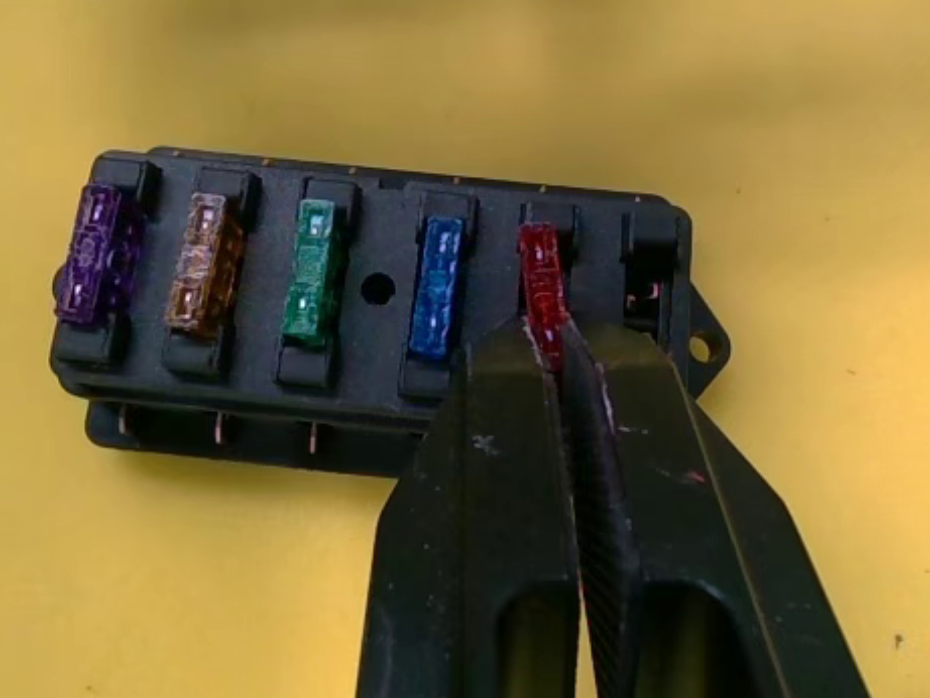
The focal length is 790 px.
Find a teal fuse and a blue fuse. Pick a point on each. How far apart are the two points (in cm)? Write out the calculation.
Teal fuse: at (319, 245), depth ≈ 11.1 cm
Blue fuse: at (444, 233), depth ≈ 11.1 cm
Gap in the image plane ≈ 1.8 cm
Depth gap = 11.1 - 11.1 = 0.0 cm
Straight-line distance = √(gap in the image plane² + depth gap²) = √(1.8² + 0.0²) = 1.8 cm
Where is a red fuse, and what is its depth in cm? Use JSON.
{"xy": [539, 243], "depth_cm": 10.9}
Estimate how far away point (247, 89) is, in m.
0.14
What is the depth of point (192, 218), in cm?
11.2
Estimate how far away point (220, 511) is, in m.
0.13
